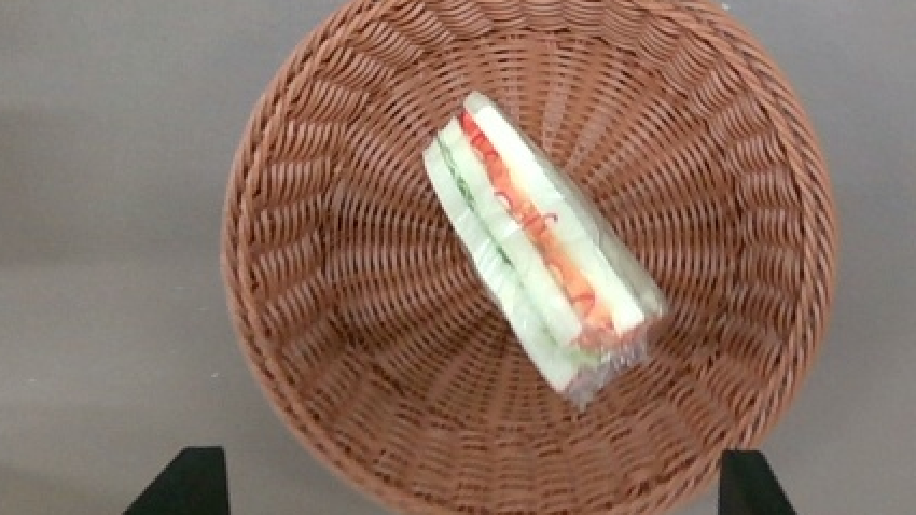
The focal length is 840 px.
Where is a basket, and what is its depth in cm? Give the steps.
Pixel: (345, 380)
Edge pixels: (293, 430), (764, 54)
Size in pixels = √((764 - 293)² + (430 - 54)²) = 603 px
Actual size ≈ 29.3 cm
Distance from the camera = focal length × actual size / size in pixels = 840 × 29.3 / 603 = 40.8 cm
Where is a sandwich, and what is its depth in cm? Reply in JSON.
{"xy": [542, 235], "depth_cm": 35.2}
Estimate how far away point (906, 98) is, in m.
0.441
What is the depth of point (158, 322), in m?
0.463
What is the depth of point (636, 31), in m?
0.403
